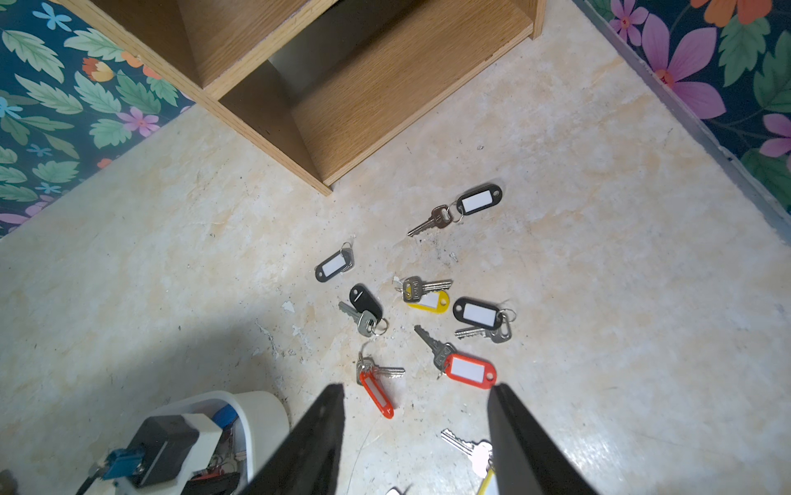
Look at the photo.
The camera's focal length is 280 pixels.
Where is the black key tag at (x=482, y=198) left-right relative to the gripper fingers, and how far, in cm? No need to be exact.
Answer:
Estimate: 8 cm to the right.
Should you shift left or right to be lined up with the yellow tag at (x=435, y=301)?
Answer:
I'm going with right.
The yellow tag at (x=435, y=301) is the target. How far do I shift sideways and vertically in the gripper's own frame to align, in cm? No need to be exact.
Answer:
To center the yellow tag at (x=435, y=301) on the tool axis, the gripper moves 3 cm to the right and 9 cm down.
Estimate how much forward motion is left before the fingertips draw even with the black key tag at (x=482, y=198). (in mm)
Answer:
The black key tag at (x=482, y=198) is 221 mm ahead.
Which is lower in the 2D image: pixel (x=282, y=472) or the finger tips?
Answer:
In the 2D image, pixel (x=282, y=472) appears lower than the finger tips.
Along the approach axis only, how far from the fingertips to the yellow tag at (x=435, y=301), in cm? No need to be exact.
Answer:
Approx. 17 cm.
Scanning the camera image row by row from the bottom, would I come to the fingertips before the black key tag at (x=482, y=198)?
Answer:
Yes.
